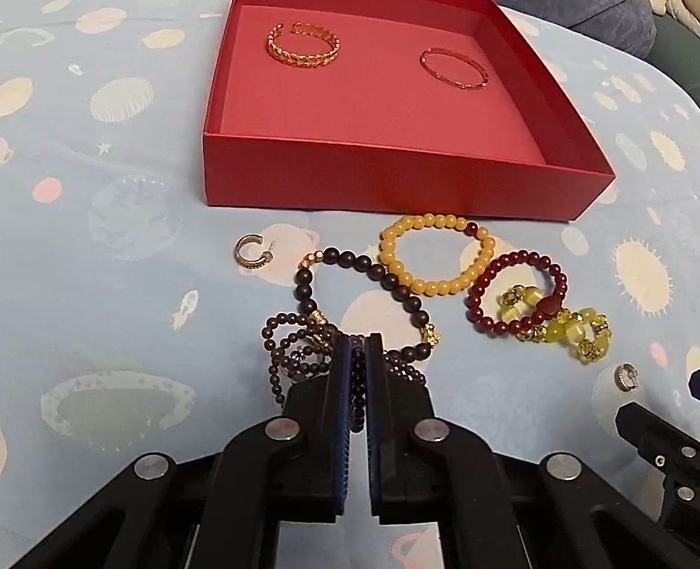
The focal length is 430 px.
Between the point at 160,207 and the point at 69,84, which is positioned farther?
the point at 69,84

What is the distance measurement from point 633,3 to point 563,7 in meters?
0.345

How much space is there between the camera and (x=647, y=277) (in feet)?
0.875

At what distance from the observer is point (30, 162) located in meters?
0.200

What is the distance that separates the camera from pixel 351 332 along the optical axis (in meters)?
0.198

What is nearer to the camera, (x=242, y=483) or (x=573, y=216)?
(x=242, y=483)

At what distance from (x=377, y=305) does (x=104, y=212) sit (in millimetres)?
153

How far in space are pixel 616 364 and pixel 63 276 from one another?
31.5 centimetres

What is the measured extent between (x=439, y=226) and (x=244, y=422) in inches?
5.92

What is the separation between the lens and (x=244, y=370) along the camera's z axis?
0.181 meters

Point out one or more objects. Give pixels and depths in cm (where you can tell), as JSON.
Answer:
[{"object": "red box", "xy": [397, 186], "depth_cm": 21.4}, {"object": "dark bead bracelet", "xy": [365, 300]}]

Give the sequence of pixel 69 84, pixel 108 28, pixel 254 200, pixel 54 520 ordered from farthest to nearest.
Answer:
pixel 108 28 > pixel 69 84 > pixel 254 200 > pixel 54 520

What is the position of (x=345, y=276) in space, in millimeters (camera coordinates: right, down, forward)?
(-2, -4, 212)

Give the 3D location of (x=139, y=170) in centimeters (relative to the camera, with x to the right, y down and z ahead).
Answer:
(-12.1, -6.2, 21.5)

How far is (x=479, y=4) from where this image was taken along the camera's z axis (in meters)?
0.337

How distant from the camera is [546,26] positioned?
18.15 inches

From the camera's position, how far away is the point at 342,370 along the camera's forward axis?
9.9 cm

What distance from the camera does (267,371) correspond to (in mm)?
183
